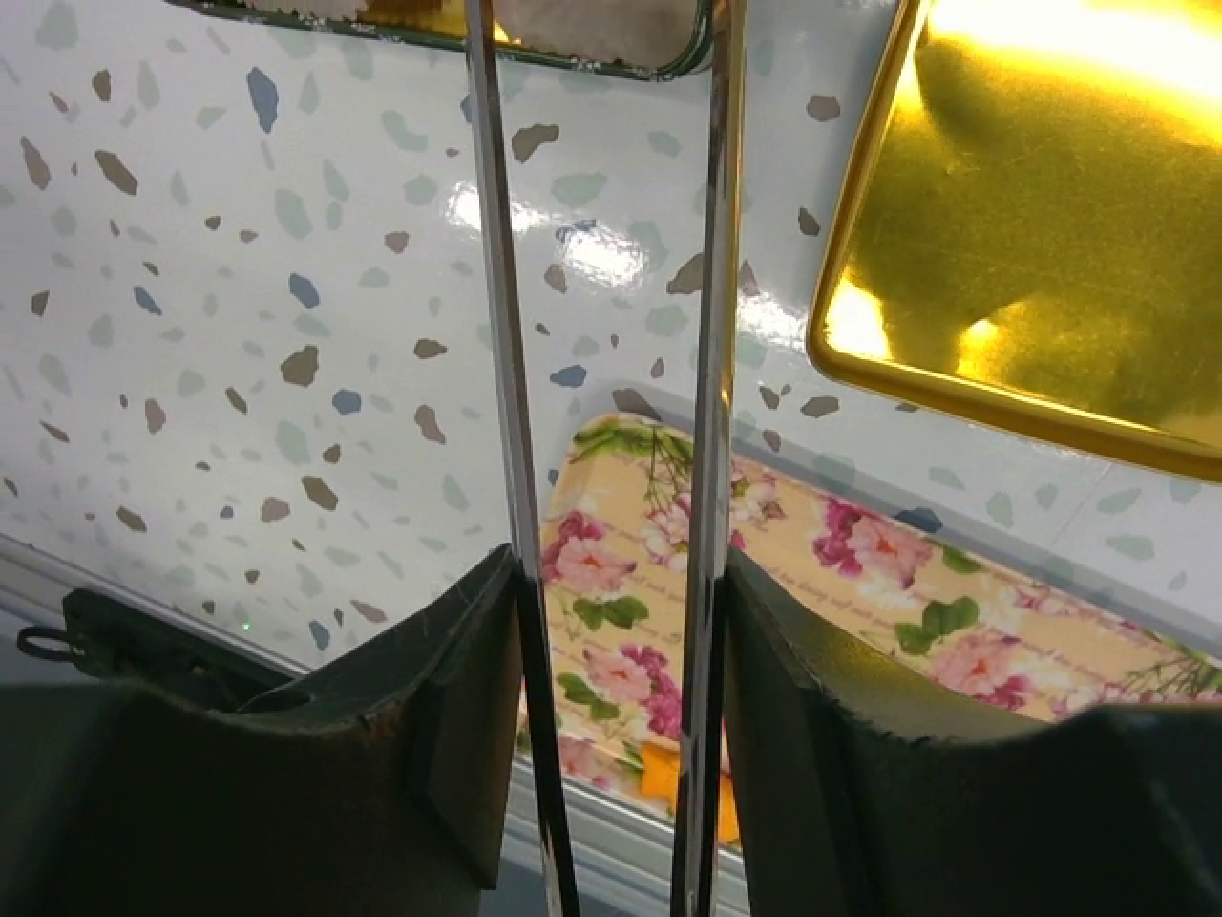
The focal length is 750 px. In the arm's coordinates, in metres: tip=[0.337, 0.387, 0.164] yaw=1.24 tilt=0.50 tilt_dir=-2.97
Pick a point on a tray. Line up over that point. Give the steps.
Tray: at (1020, 277)
Spot straight below the gripper: (723, 356)
Gap right in the picture ~ 0.095 m
Gap up in the picture ~ 0.032 m
Picture right, in the arm's axes = (cos(yaw), sin(yaw)) = (cos(1.24), sin(1.24)) = (0.325, 0.946)
Picture up, in the arm's axes = (-sin(yaw), cos(yaw)) = (-0.946, 0.325)
Move = gap right * picture right + gap up * picture up = 0.095 * (0.325, 0.946) + 0.032 * (-0.946, 0.325) = (0.001, 0.100) m
New position = tip + move = (0.337, 0.387) + (0.001, 0.100) = (0.338, 0.487) m
Length of the move = sqrt(0.001**2 + 0.100**2) = 0.100 m
Lined up to begin with (within 0.02 m)? 0.100 >= 0.02, so no
